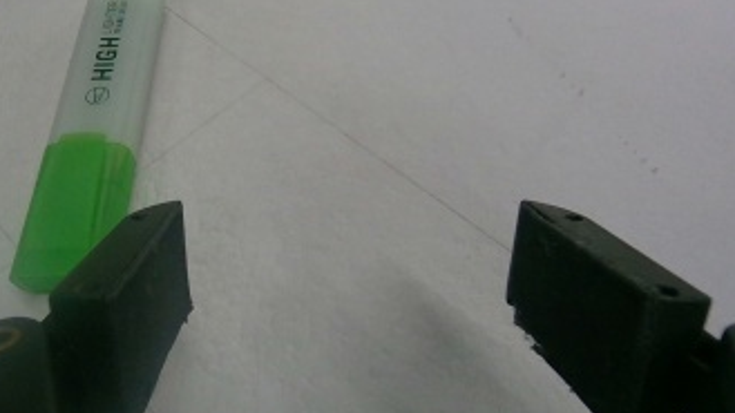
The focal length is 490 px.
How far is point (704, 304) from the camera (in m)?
0.063
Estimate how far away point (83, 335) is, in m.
0.066
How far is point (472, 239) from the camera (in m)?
0.137
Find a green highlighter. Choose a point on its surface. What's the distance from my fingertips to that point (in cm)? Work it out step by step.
Where the fingertips would meet: pixel (343, 233), depth ~ 11.2 cm
Green highlighter: pixel (88, 168), depth ~ 12.8 cm
Ahead = object depth - fingertip depth = 12.8 - 11.2 = 1.6 cm
Right of the fingertips ~ -6.6 cm
Down from the fingertips ~ -1.6 cm
Total distance = sqrt(ahead**2 + right**2 + down**2) = sqrt(1.6**2 + (-6.6)**2 + (-1.6)**2) = 7.0 cm
